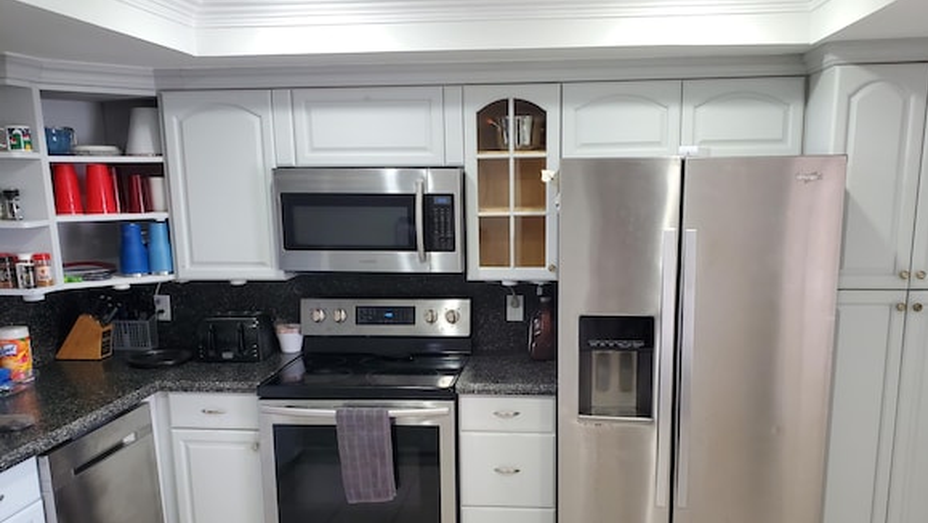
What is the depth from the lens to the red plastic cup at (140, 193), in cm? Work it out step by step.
Opposite edges: (136, 173), (140, 213)
Physical size across the view ≈ 16.3 cm
Apparent size = √((140 - 136)² + (213 - 173)²) = 40 px
Focal length ≈ 720 px
Distance from the camera = focal length × physical size / apparent size = 720 × 16.3 / 40 = 293.4 cm
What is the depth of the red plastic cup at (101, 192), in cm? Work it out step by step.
Opposite edges: (100, 163), (102, 214)
Physical size across the view ≈ 20.1 cm
Apparent size = √((102 - 100)² + (214 - 163)²) = 51 px
Distance from the camera = focal length × physical size / apparent size = 720 × 20.1 / 51 = 283.8 cm
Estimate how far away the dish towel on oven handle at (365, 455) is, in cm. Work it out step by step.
Opposite edges: (362, 406), (370, 504)
Physical size across the view ≈ 35.6 cm
Apparent size = √((370 - 362)² + (504 - 406)²) = 98 px
Distance from the camera = focal length × physical size / apparent size = 720 × 35.6 / 98 = 261.6 cm
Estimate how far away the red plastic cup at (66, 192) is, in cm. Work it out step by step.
Opposite edges: (63, 163), (70, 215)
Physical size across the view ≈ 20.0 cm
Apparent size = √((70 - 63)² + (215 - 163)²) = 52 px
Distance from the camera = focal length × physical size / apparent size = 720 × 20.0 / 52 = 276.9 cm
